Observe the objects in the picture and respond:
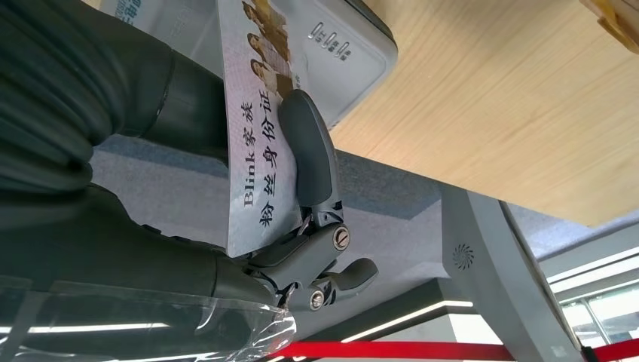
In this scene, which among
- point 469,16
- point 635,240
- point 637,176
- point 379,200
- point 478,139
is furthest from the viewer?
point 635,240

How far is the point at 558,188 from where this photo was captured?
0.353m

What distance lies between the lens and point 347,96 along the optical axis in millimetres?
175

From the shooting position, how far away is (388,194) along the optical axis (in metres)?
1.746

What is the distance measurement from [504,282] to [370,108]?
1.042 metres

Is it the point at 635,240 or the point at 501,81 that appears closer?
the point at 501,81

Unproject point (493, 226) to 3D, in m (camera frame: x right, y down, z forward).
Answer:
(0.649, 0.153, 1.199)

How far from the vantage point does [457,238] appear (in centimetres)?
121.1

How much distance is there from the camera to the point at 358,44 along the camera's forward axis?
15.2cm

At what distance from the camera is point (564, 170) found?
32.4cm

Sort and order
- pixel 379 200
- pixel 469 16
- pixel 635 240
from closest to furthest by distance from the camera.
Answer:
pixel 469 16 → pixel 379 200 → pixel 635 240

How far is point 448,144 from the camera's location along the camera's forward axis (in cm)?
26.9

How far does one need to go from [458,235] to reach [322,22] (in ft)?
3.990

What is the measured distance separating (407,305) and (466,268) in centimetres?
231.7

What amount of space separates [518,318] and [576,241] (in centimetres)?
243.3

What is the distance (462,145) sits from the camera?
27.2 centimetres

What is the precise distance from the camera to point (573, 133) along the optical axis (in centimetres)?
27.6

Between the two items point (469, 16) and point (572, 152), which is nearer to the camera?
point (469, 16)

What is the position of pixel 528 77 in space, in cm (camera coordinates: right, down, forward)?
(14.3, -7.4, 21.9)

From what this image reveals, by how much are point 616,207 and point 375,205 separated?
56.04 inches

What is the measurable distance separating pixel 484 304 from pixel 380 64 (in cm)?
113.4

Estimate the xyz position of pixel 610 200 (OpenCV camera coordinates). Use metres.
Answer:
(0.353, 0.019, 0.388)

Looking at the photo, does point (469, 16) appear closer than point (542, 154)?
Yes
